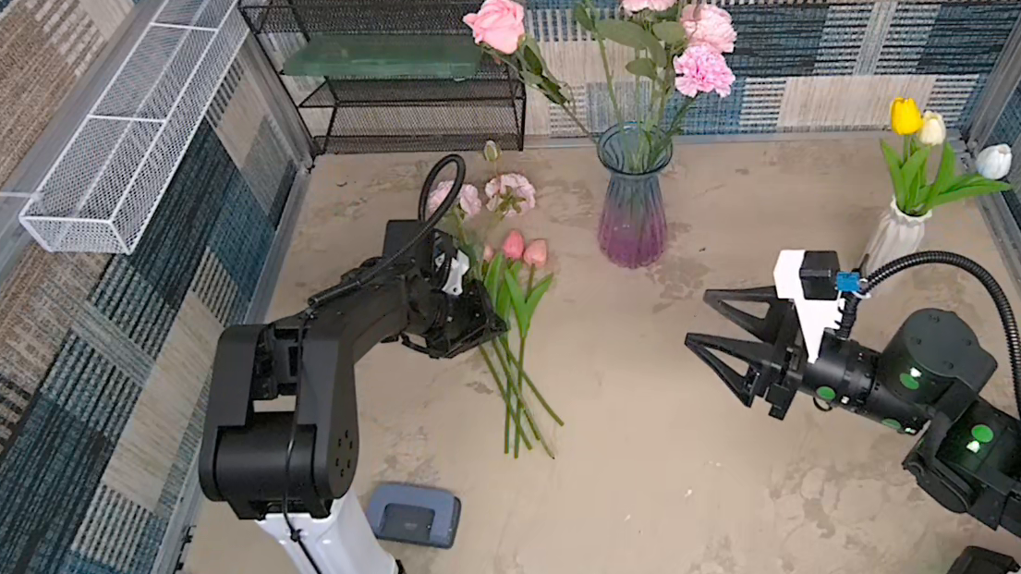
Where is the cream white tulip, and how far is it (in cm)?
(932, 129), 83.1 cm
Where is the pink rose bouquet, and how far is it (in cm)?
(640, 43), 87.2 cm
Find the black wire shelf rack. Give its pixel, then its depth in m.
(378, 41), 1.089 m
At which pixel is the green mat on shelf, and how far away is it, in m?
(337, 54), 0.995 m
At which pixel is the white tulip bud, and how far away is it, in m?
(995, 160), 0.783 m
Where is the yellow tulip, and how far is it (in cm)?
(905, 118), 83.3 cm
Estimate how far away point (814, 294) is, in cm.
55.5
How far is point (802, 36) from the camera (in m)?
1.13
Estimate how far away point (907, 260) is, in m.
0.55
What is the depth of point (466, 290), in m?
0.89
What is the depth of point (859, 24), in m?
1.11
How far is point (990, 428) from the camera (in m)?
0.56
